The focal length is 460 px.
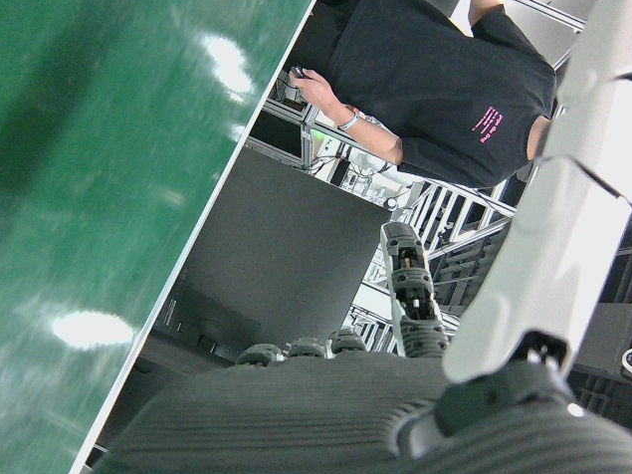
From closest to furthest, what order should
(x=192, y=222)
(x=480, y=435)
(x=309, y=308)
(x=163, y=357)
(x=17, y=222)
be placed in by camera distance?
(x=480, y=435) → (x=17, y=222) → (x=192, y=222) → (x=163, y=357) → (x=309, y=308)

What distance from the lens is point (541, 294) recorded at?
2.80 inches

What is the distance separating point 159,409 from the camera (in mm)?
78

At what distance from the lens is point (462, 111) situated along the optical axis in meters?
1.331

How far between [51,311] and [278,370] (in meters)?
0.101

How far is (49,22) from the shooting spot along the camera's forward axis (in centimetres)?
9.3

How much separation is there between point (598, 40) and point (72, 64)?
10.7cm

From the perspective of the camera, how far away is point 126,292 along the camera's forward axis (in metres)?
0.221

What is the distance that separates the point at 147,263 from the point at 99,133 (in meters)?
0.114

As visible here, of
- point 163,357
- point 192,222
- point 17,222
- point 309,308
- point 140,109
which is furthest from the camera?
point 309,308

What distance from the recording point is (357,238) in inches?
23.19

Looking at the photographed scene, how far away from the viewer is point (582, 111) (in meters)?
0.077

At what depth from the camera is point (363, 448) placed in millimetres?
71

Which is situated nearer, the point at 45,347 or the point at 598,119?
the point at 598,119

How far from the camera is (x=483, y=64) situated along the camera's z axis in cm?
129.6

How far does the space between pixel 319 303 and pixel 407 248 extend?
403 mm

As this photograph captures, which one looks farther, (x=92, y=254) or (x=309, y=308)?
(x=309, y=308)

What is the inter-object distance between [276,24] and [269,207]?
0.355 meters

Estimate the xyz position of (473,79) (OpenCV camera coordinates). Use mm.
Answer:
(443, -445, 1303)

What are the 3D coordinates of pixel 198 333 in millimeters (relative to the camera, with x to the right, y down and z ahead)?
(-165, 135, 647)

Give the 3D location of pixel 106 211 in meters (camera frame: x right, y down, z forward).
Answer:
(-0.071, -0.009, 0.157)
